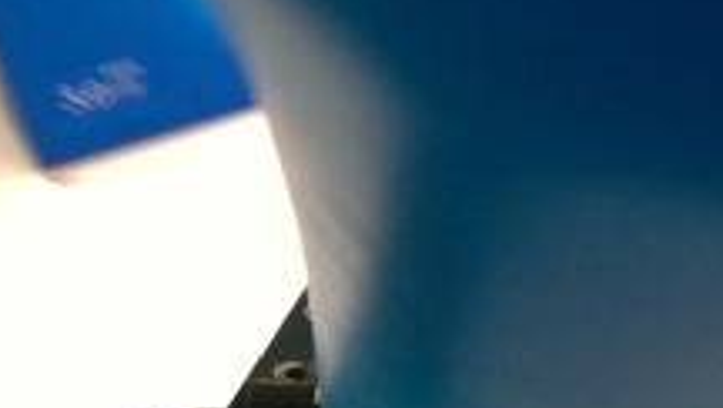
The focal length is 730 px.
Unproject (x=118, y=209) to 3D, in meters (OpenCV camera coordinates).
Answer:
(-0.099, 0.003, 0.324)

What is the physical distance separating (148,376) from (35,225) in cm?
10.6

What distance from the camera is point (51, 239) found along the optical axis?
312 mm

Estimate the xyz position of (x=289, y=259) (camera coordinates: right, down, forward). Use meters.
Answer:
(-0.027, 0.022, 0.290)

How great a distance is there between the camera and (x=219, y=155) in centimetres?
35.5

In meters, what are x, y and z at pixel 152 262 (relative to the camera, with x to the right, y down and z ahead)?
(-0.078, 0.023, 0.294)

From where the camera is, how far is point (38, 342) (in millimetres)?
264

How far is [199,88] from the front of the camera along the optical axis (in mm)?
367

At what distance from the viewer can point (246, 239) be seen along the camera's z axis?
302mm

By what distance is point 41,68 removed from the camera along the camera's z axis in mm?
329

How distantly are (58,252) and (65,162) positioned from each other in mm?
63

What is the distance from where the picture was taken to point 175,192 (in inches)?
13.08

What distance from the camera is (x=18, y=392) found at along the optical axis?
0.246 meters

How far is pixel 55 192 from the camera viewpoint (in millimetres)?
338
